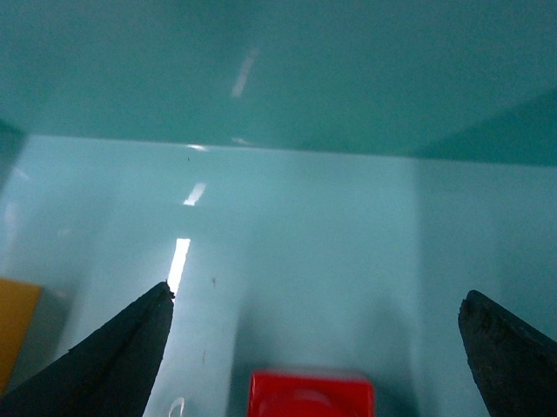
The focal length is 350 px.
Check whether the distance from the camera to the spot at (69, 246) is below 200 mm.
Yes.
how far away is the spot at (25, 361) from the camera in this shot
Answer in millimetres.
Roughly 132 mm from the viewpoint.
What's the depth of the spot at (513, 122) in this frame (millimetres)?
Estimated at 114 mm.
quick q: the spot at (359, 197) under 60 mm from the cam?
No.
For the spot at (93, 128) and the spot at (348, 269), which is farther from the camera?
The spot at (93, 128) is deeper.
